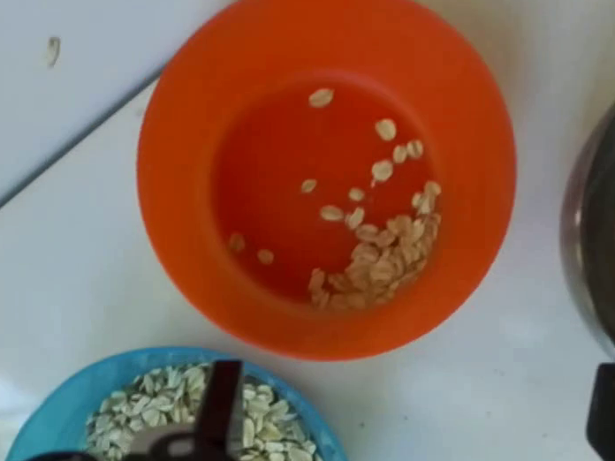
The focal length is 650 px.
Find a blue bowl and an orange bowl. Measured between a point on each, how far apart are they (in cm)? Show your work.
Blue bowl: at (53, 428), depth ≈ 22.1 cm
Orange bowl: at (238, 141), depth ≈ 24.4 cm
Difference across the image ≈ 12.1 cm
Depth difference = 24.4 − 22.1 = 2.3 cm
Distance = √(difference across the image² + depth difference²) = √(12.1² + 2.3²) = 12.3 cm
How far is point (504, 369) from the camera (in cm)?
25.2
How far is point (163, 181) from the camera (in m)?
0.213
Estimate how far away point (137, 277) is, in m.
0.251
